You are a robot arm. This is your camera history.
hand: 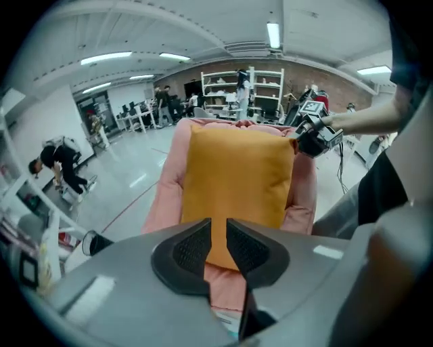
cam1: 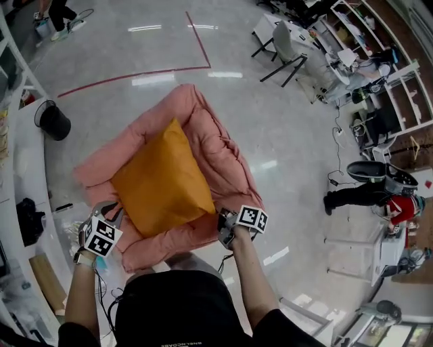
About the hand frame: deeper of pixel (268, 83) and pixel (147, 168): pixel (268, 83)
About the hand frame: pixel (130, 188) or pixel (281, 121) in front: pixel (130, 188)
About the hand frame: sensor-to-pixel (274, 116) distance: 2.96 m
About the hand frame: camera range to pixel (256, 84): 2.80 m
